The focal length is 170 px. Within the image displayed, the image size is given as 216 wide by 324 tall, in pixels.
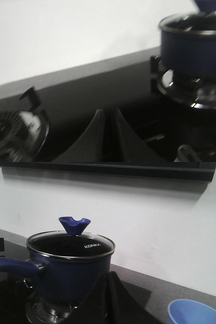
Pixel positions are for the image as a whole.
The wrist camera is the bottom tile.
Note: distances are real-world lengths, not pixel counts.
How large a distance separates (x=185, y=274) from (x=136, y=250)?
16.4 centimetres

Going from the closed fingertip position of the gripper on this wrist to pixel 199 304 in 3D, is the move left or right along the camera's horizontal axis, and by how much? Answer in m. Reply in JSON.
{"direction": "right", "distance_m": 0.140}

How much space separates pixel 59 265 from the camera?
10.45 inches

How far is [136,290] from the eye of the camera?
0.460m

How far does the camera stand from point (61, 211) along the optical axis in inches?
25.78

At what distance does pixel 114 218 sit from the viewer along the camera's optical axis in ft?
1.847

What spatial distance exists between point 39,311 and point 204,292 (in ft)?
1.488

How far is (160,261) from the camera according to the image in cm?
52.7

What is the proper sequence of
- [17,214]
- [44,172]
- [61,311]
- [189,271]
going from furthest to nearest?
[17,214], [44,172], [189,271], [61,311]

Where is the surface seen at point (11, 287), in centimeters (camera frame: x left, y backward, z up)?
(23.2, -40.7, -11.7)

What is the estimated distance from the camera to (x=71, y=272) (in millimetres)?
271

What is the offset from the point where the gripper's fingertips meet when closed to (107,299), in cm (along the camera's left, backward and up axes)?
(0.3, 2.9, 0.0)

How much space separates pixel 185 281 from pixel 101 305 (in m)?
0.509

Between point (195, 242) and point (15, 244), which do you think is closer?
point (195, 242)

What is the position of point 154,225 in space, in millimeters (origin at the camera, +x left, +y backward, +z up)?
(-146, -511, 40)

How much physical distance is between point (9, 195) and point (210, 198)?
78.0 cm

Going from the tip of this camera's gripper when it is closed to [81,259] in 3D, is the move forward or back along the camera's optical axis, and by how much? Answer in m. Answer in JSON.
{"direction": "forward", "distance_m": 0.150}

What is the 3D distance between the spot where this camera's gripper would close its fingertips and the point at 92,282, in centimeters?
18.7

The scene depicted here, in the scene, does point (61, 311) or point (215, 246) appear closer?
point (61, 311)

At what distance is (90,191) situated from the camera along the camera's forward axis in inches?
22.82

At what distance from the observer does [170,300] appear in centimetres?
44.1

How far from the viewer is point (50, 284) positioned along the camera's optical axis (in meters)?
0.276

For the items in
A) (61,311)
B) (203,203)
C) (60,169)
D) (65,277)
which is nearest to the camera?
(65,277)

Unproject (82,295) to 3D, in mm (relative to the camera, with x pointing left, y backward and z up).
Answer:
(42, -292, -98)

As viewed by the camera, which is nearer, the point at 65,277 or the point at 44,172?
the point at 65,277

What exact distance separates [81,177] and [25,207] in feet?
1.042

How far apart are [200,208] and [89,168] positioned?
13.17 inches
